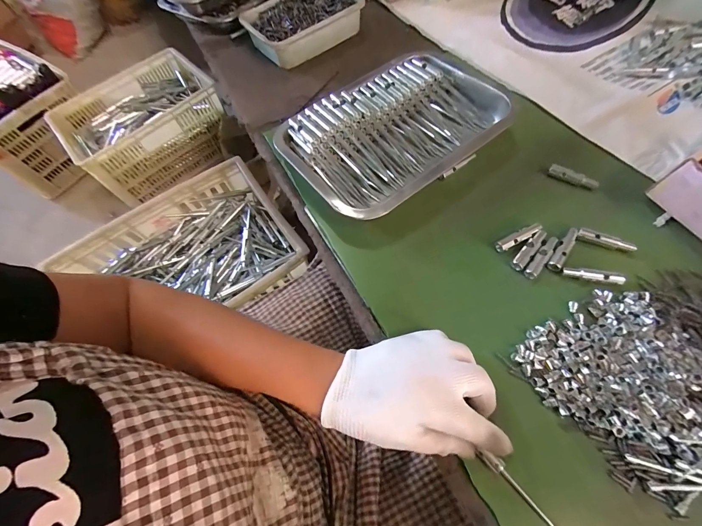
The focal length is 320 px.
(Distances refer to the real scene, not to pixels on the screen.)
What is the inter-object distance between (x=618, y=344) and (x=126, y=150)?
1176 mm

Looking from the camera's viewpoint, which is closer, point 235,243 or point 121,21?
point 235,243

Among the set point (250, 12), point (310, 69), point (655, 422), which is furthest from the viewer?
point (250, 12)

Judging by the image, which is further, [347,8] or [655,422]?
[347,8]

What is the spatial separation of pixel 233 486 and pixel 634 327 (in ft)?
1.103

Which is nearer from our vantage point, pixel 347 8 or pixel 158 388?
pixel 158 388

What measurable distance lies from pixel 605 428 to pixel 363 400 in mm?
192

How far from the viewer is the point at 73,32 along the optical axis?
1377mm

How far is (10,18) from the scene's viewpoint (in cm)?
134.8

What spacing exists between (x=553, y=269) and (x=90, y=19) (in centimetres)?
191.6

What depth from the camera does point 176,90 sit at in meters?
1.087

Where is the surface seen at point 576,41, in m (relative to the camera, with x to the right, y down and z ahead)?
(0.331, -0.326, 0.474)

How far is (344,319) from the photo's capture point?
17.58 inches

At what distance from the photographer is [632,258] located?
0.312 m

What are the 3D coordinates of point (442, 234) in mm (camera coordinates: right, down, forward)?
(96, -30, 338)

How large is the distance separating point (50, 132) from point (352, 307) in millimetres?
1206

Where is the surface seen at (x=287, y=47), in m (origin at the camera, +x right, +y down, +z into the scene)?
(-0.093, -0.318, 0.475)

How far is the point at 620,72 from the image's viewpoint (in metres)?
0.431

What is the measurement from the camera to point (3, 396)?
152 millimetres

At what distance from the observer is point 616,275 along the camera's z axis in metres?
0.298

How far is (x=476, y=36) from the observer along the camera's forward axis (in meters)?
0.471

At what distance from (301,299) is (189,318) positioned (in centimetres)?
17.9

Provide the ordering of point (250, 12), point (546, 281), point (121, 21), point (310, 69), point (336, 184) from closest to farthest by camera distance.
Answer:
point (546, 281)
point (336, 184)
point (310, 69)
point (250, 12)
point (121, 21)
